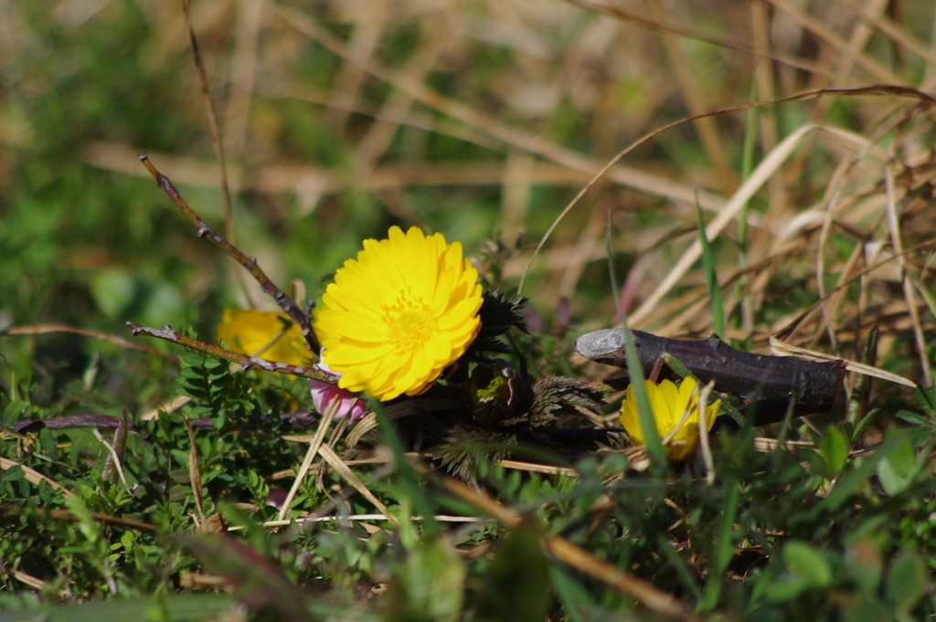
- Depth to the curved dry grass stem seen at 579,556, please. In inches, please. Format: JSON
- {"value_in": 7.8}
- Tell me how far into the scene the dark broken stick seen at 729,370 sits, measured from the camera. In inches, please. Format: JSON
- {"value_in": 9.4}
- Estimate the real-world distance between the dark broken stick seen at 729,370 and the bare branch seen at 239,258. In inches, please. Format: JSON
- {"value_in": 4.5}
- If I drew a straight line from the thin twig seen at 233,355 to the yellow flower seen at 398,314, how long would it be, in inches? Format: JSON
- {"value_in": 1.5}
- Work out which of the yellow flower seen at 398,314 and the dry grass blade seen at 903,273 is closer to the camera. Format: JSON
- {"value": "yellow flower"}
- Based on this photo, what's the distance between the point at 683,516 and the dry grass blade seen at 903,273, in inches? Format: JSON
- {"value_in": 4.6}
